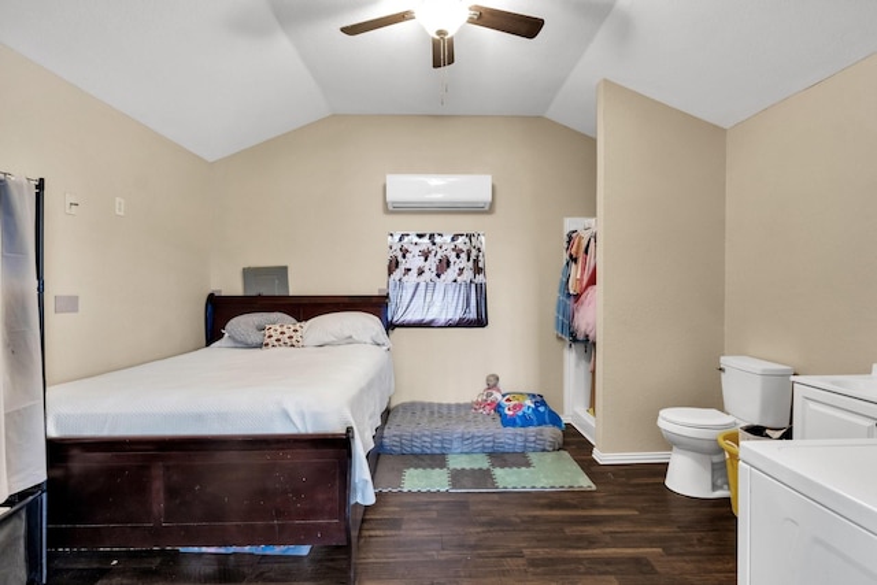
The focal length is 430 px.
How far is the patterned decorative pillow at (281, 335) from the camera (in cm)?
330.0
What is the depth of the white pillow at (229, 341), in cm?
341.2
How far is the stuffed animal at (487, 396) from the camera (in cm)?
361.9
